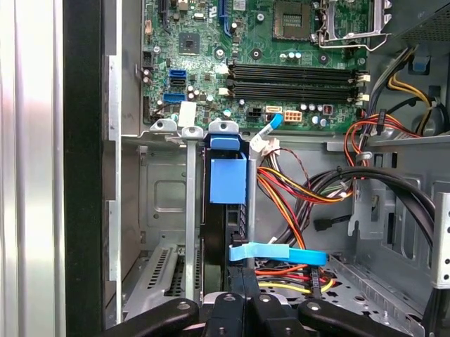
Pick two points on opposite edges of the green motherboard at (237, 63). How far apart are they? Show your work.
Physical span ≈ 24.0 cm
Endpoints: (143, 62), (364, 66)
Span in the image = √((364 − 143)² + (66 − 62)²) = 221 px
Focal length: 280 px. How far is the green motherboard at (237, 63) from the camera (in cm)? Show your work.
Depth = focal length × physical span ÷ span in the image = 280 × 24.0 ÷ 221 = 30.4 cm
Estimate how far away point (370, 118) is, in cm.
28.3
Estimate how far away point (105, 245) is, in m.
0.147
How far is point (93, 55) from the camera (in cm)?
13.7
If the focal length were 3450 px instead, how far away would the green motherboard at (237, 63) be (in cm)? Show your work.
Depth = focal length × physical span ÷ span in the image = 3450 × 24.0 ÷ 221 = 374.7 cm
